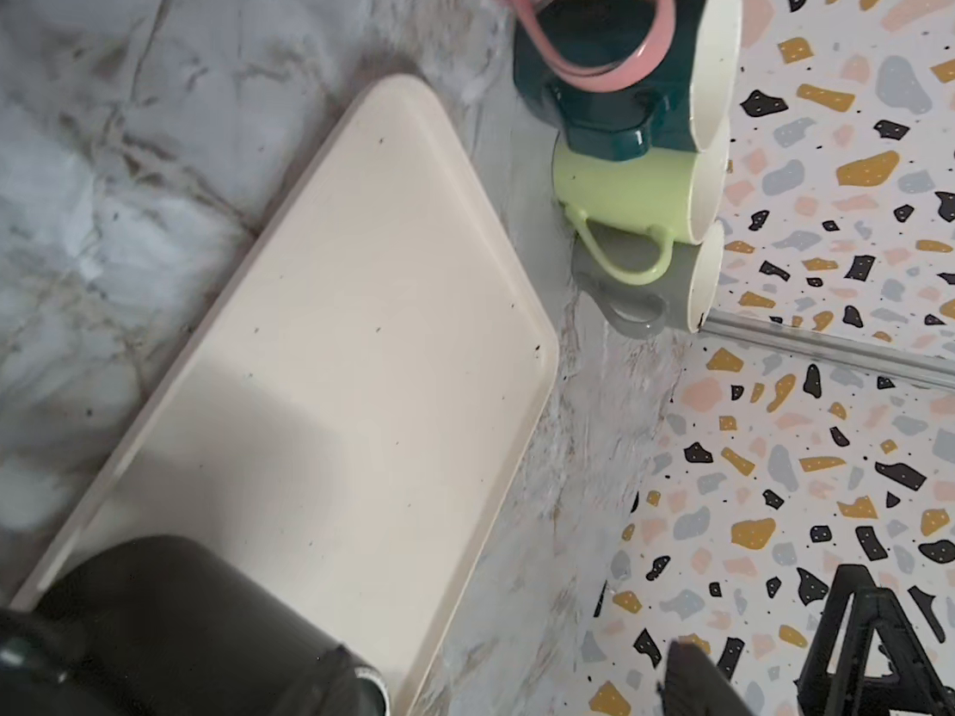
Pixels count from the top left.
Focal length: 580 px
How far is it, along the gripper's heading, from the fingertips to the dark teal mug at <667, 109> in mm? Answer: 249
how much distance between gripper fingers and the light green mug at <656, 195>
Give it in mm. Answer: 319
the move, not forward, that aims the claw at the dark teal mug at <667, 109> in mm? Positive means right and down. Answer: (80, -60)
